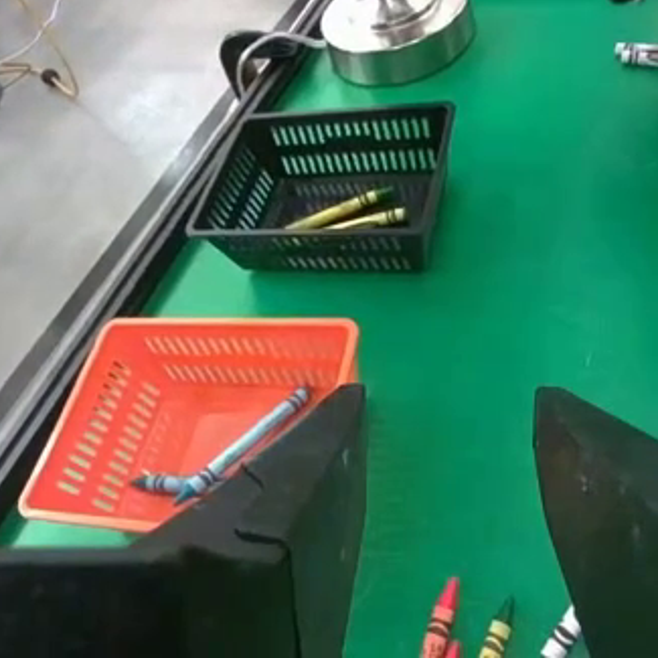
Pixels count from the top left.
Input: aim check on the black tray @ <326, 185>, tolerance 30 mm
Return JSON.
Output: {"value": false}
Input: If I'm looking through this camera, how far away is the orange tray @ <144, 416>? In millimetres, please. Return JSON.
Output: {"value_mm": 384}
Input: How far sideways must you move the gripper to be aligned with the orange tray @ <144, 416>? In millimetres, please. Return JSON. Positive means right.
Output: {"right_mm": -156}
